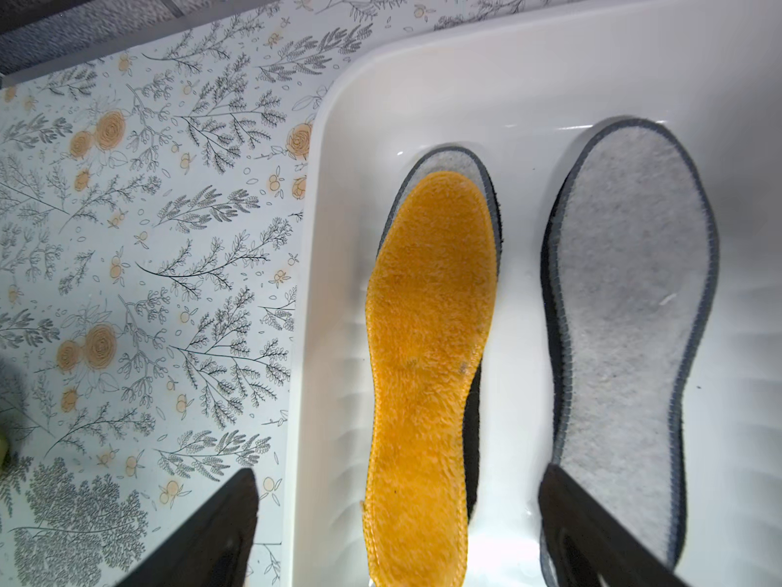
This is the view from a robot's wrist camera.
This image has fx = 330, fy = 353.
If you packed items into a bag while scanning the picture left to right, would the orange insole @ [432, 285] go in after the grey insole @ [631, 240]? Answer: no
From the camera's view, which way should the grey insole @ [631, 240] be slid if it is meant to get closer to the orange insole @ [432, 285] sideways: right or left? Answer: left
